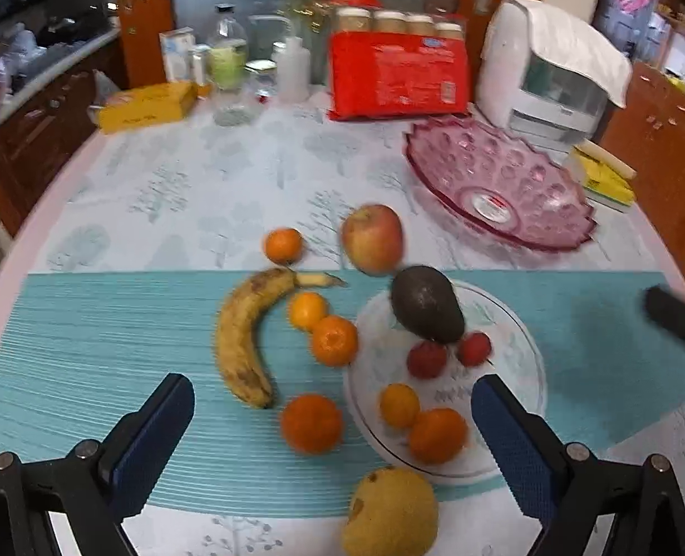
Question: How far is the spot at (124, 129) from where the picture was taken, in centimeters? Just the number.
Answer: 50.7

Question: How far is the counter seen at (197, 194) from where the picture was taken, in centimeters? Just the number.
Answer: 40.2

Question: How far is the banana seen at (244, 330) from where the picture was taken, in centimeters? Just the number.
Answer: 26.6

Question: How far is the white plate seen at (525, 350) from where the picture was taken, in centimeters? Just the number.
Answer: 31.0

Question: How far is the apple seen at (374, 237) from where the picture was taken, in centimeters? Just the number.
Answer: 31.3

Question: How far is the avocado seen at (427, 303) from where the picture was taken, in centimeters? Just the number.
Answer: 28.0

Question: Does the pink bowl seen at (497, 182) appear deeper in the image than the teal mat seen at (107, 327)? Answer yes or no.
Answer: yes

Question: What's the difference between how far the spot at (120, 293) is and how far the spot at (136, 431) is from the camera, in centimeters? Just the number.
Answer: 23.1

